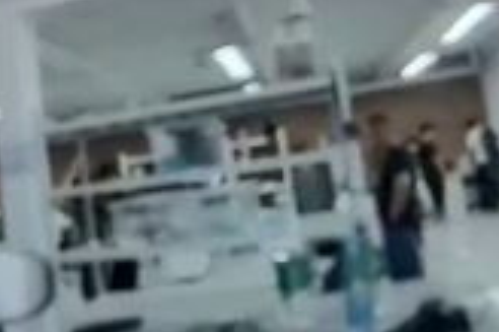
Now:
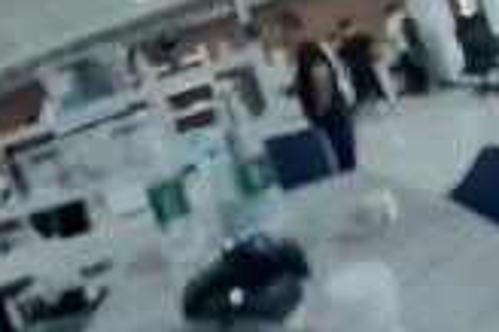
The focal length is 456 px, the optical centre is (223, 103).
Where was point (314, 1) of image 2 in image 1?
[400, 104]
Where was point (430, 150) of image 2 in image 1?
[493, 267]
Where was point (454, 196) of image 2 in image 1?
out of view
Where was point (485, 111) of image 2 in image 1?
out of view
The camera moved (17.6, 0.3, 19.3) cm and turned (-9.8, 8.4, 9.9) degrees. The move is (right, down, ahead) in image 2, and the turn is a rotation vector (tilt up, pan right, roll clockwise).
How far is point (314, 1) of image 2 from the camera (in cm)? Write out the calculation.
In image 1: (400, 104)
Lens distortion: too large to triangulate
Estimated depth ≈ 658.2 cm
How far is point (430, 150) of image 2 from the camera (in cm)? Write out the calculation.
In image 1: (493, 267)
Lens distortion: too large to triangulate
Estimated depth ≈ 427.7 cm
